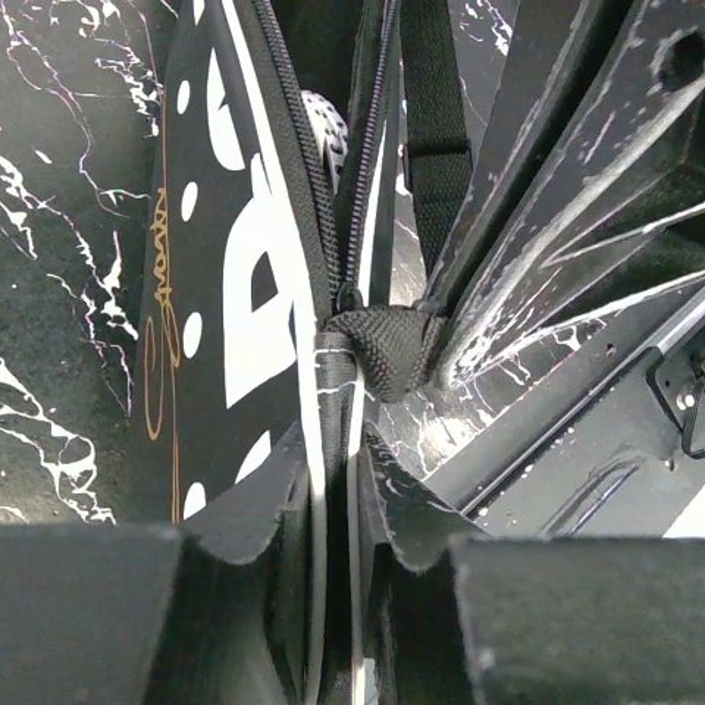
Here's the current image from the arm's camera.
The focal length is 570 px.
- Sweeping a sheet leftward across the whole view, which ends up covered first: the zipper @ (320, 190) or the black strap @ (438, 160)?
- The black strap
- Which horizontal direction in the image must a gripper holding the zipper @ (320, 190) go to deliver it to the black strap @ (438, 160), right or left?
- Right
